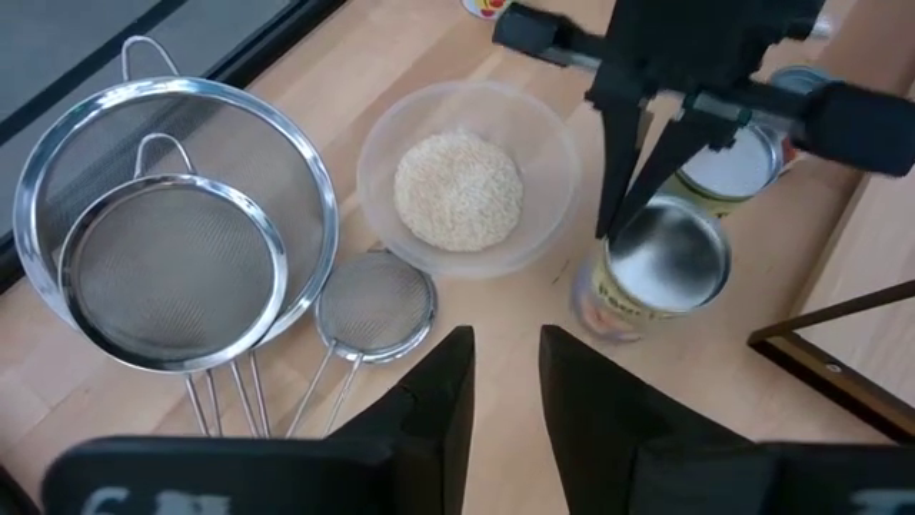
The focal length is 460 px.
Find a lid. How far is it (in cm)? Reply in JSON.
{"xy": [668, 249], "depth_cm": 24.7}
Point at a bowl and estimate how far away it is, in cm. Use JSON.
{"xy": [483, 108], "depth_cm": 36.3}
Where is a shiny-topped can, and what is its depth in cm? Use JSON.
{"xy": [652, 276], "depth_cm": 24.3}
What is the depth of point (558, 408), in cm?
8.8
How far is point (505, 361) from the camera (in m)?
0.33
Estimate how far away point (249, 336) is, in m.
0.30
